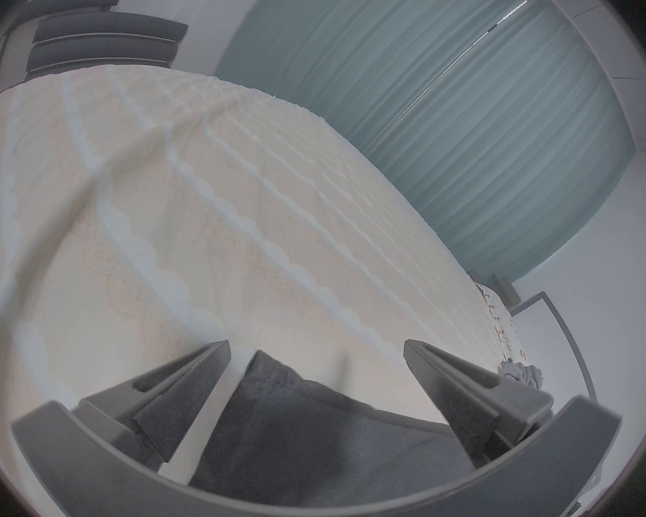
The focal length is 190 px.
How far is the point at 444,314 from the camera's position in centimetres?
33.6

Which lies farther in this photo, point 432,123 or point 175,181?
point 432,123

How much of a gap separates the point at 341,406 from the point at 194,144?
263 millimetres

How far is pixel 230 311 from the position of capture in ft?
0.328

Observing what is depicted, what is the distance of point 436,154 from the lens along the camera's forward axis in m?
1.056

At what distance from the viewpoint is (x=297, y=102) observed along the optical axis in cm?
115.4

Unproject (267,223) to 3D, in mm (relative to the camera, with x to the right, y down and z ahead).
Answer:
(-49, -31, 162)

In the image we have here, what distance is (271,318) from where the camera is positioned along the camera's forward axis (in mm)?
115

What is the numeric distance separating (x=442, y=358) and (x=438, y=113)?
146.6 centimetres

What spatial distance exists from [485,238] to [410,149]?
0.916m

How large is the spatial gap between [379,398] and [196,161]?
26.3cm

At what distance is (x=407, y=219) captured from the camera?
61.4 centimetres

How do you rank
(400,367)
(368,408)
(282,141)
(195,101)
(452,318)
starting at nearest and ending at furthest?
(368,408)
(400,367)
(195,101)
(282,141)
(452,318)

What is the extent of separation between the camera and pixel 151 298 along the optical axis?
0.241 ft

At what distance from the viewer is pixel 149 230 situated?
0.088 m

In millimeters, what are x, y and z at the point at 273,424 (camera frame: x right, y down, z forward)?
(-23, 81, 73)

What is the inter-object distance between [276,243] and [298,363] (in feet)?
0.308

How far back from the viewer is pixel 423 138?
3.401 ft

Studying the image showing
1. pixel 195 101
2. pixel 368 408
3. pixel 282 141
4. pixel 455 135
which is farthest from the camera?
pixel 455 135

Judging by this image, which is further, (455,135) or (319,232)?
(455,135)

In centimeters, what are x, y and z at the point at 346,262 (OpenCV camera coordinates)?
(2.6, 0.5, 20.8)

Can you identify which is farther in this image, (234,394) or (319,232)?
(319,232)

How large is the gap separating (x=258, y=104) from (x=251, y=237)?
17.40 inches
